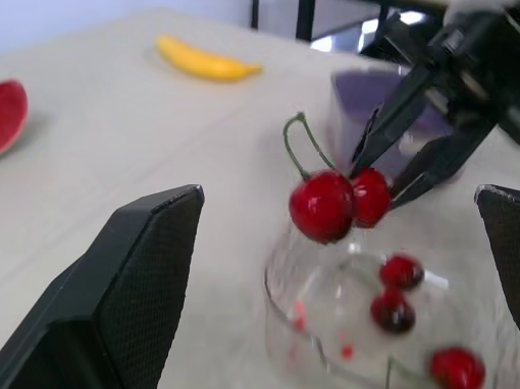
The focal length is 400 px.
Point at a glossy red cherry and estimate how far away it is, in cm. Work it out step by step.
Pixel: (392, 313)
Endpoints: (378, 295), (408, 331)
Size in the image = √((408 - 378)² + (331 - 295)²) = 47 px
True size ≈ 3.1 cm
Distance from the camera = focal length × true size / size in the image = 400 × 3.1 / 47 = 26.4 cm
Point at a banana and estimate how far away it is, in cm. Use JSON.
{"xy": [204, 65], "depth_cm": 58.5}
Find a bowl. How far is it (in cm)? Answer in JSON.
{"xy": [451, 310], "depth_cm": 30.8}
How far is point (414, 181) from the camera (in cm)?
21.6
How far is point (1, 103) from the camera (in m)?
0.40
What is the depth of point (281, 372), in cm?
25.4
